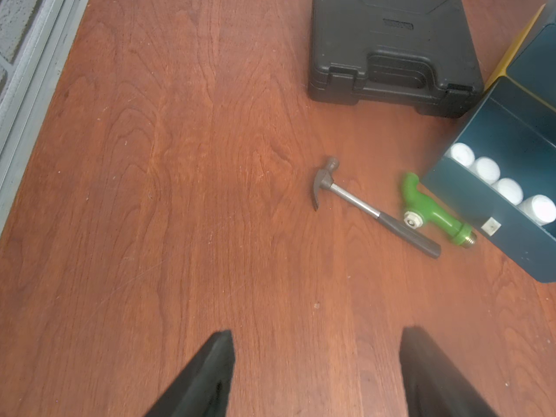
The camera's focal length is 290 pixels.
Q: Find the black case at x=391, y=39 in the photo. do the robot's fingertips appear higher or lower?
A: lower
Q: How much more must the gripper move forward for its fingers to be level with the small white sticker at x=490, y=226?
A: about 212 mm
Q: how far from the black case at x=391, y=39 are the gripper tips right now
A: about 377 mm
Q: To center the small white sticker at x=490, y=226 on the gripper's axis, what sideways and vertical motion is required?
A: 197 mm to the right / 118 mm down
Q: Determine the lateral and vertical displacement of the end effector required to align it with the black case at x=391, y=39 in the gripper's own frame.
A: 96 mm to the right / 58 mm up
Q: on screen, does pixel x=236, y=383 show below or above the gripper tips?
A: below
